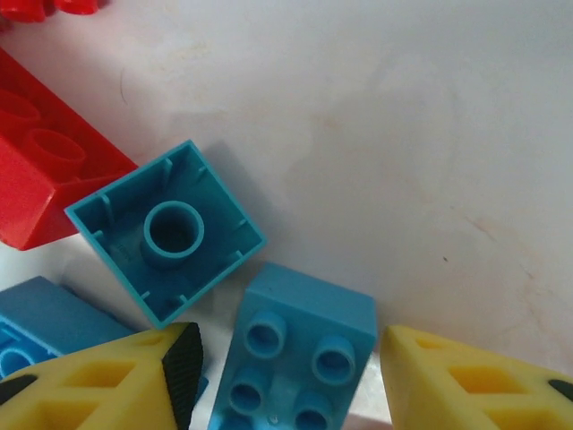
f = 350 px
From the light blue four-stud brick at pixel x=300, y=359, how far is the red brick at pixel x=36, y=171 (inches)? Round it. Around 3in.
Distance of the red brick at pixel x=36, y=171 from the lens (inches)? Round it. Close to 3in.
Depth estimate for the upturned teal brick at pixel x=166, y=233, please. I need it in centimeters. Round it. Maybe 9cm.
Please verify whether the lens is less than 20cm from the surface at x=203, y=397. Yes.
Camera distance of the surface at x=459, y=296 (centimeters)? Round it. The depth is 9cm.
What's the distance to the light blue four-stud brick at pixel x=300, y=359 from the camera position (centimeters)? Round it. 8cm or so.
